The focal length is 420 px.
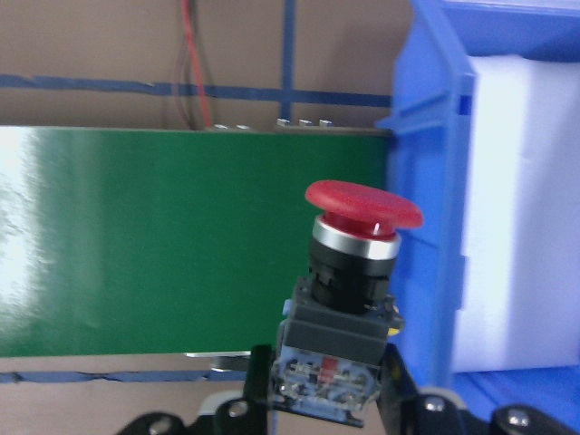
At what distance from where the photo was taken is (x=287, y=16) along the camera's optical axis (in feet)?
1.113

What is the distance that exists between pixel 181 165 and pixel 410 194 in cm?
15.4

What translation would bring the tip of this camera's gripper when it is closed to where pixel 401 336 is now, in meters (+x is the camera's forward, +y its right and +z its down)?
(0.139, 0.066, 0.027)

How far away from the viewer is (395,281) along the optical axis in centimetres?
31.6

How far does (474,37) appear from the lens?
30.9 centimetres

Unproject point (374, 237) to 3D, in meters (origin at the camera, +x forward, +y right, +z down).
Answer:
(0.142, 0.028, 0.007)

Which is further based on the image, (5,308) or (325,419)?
(5,308)

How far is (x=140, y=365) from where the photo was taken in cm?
35.8

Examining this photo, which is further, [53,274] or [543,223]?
[543,223]

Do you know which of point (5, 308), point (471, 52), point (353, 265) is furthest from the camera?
point (471, 52)

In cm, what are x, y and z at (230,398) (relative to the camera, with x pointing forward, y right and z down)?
(11.8, -1.7, 5.1)

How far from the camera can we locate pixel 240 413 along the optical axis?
11.0 cm

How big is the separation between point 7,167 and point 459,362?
1.192 ft

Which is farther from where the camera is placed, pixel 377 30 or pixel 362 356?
pixel 377 30

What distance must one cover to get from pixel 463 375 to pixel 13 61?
439 mm

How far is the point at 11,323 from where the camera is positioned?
27.1 cm

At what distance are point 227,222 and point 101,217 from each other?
81 mm

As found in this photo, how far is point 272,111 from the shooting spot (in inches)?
13.63

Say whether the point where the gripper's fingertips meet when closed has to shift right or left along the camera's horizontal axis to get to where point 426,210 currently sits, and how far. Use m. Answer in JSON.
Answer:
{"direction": "right", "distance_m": 0.072}

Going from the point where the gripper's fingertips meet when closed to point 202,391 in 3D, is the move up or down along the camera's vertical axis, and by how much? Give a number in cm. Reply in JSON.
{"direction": "down", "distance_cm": 9.4}

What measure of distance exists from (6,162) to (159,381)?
0.210 metres

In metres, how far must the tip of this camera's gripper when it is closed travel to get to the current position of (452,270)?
0.106

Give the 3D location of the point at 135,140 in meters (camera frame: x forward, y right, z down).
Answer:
(0.271, -0.101, -0.049)

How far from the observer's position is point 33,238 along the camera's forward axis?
0.269 metres

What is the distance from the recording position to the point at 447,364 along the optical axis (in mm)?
236

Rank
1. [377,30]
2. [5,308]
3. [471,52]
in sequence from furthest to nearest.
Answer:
1. [377,30]
2. [471,52]
3. [5,308]
